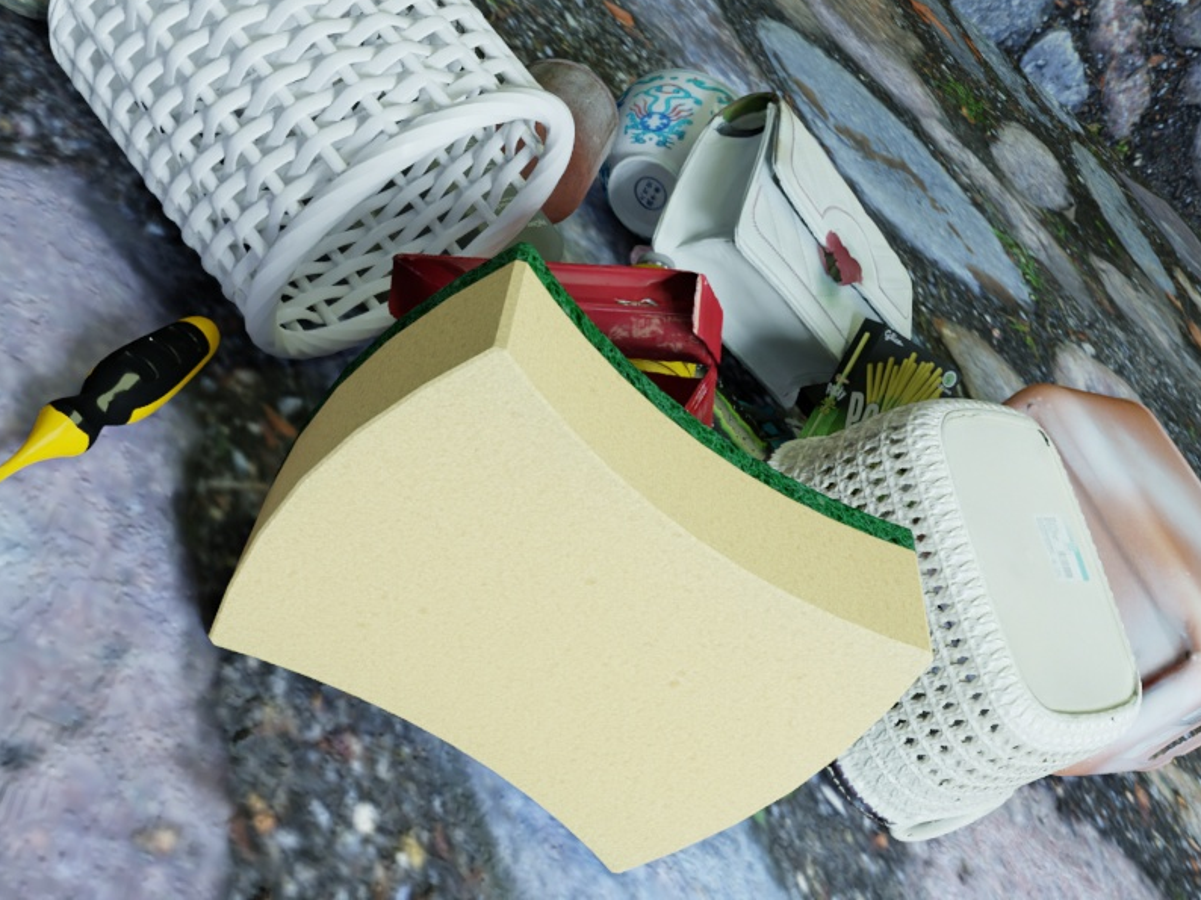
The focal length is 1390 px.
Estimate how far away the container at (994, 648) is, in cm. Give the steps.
Edge pixels: (880, 414), (1000, 807)
True size parallel to the image plane ≈ 24.3 cm
Size in the image = √((1000 - 880)² + (807 - 414)²) = 411 px
Distance from the camera = focal length · true size / size in the image = 1390 · 24.3 / 411 = 82.2 cm
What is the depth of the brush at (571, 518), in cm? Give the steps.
Edge pixels: (324, 399), (823, 769)
True size parallel to the image plane ≈ 26.0 cm
Size in the image = √((823 - 324)² + (769 - 399)²) = 621 px
Distance from the camera = focal length · true size / size in the image = 1390 · 26.0 / 621 = 58.2 cm
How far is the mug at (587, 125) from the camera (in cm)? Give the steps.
Edge pixels: (550, 58), (563, 220)
True size parallel to the image plane ≈ 11.3 cm
Size in the image = √((563 - 550)² + (220 - 58)²) = 163 px
Distance from the camera = focal length · true size / size in the image = 1390 · 11.3 / 163 = 96.4 cm
